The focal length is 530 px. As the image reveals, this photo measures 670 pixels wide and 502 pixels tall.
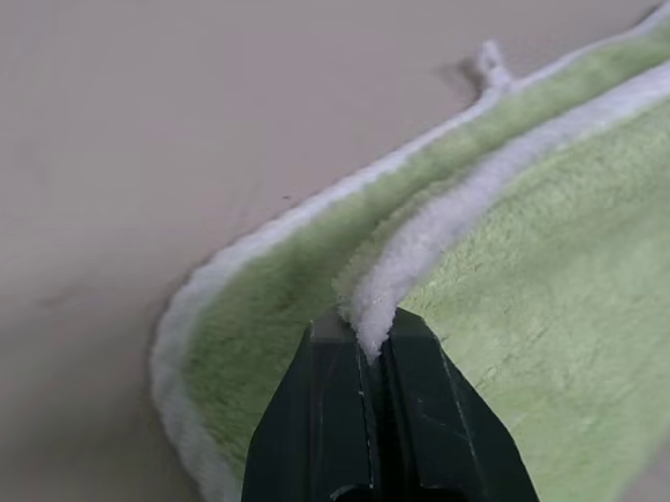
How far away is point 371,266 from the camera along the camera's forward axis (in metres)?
0.085

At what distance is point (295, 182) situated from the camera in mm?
195

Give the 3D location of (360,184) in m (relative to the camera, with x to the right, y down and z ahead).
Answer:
(0.009, -0.024, 0.194)

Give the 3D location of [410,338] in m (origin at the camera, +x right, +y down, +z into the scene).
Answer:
(0.011, 0.012, 0.076)

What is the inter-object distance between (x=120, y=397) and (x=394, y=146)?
139 mm

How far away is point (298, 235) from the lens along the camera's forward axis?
0.567 feet

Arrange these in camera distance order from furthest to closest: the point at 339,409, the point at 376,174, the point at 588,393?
the point at 376,174 > the point at 588,393 > the point at 339,409

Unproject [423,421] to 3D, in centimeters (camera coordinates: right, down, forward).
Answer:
(1.1, 2.1, 6.4)

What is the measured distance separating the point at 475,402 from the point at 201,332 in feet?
0.303

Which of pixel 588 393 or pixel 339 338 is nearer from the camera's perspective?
pixel 339 338

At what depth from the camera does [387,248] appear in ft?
0.285

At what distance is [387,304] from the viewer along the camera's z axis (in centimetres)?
8.1

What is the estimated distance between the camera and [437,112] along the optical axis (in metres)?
0.233

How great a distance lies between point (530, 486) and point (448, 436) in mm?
10

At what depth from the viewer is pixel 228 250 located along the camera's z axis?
16.9 centimetres

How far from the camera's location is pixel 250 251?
168 mm

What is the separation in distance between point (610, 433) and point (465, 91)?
16.5cm

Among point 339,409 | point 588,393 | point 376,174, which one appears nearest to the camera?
point 339,409

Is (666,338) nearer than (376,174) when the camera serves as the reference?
Yes

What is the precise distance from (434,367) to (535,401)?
0.215 ft

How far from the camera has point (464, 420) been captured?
0.065 meters

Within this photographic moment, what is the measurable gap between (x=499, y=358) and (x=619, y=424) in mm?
42
